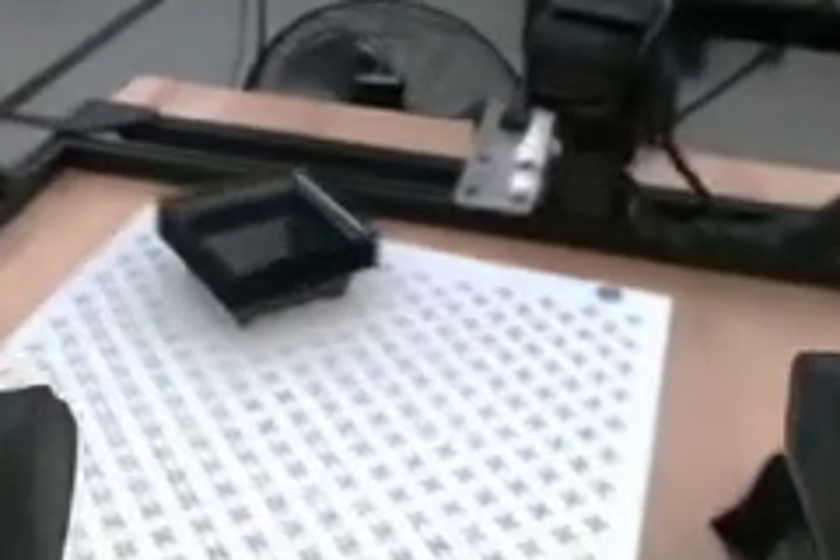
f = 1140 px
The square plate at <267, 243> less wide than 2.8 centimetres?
No

